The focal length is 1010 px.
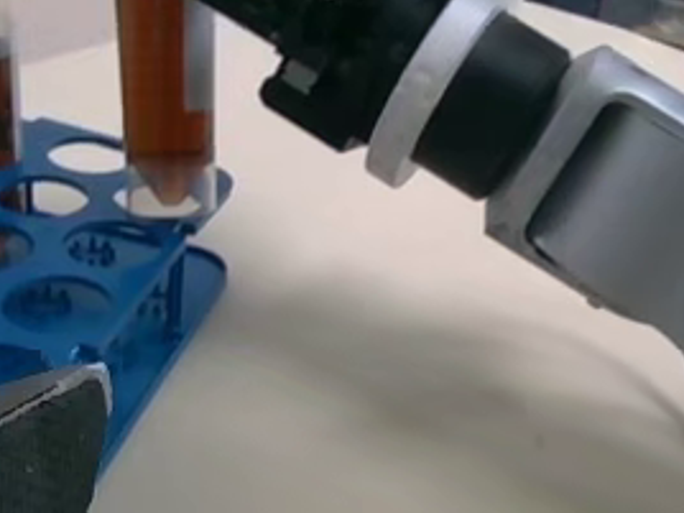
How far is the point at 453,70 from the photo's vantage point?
25.3cm

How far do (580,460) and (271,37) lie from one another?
0.15 m

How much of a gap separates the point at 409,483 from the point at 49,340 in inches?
4.06

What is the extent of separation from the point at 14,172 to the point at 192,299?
0.07 metres

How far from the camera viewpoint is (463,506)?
26.9cm

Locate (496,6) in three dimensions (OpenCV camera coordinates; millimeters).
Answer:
(38, -62, 252)

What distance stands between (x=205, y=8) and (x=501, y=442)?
0.495 feet

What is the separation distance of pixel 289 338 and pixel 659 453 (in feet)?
0.40

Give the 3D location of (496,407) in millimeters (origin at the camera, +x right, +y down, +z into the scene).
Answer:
(47, 46, 307)

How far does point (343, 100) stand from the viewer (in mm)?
273

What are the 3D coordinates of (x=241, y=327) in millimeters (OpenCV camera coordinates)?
(-34, 24, 338)

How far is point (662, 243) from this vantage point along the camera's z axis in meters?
0.25

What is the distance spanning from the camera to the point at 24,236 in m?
0.30

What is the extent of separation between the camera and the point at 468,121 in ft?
0.85

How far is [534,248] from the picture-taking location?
0.896 feet

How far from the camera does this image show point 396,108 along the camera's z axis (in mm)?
259

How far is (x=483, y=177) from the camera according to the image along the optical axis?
26.9 cm
